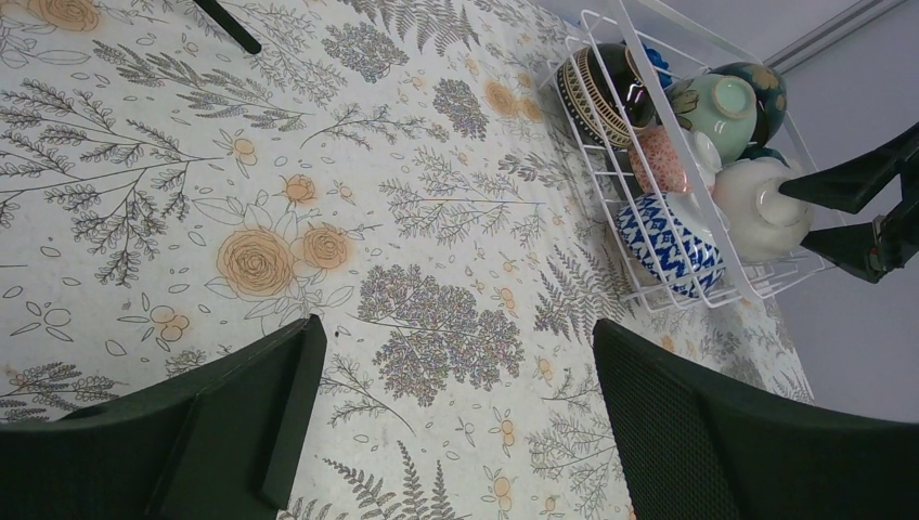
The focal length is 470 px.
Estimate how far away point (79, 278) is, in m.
0.200
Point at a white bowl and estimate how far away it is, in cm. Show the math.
Position in the image: (771, 217)
Endpoints: (744, 160), (784, 254)
Apparent size = √((784 − 744)² + (254 − 160)²) = 102 px
Actual size ≈ 11.0 cm
Distance from the camera = focal length × actual size ÷ apparent size = 470 × 11.0 ÷ 102 = 50.7 cm
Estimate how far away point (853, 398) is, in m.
0.658
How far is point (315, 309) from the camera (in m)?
0.260
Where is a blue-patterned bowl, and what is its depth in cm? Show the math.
Position in the image: (690, 228)
Endpoints: (646, 194), (685, 274)
Apparent size = √((685 − 646)² + (274 − 194)²) = 89 px
Actual size ≈ 8.1 cm
Distance from the camera = focal length × actual size ÷ apparent size = 470 × 8.1 ÷ 89 = 42.8 cm
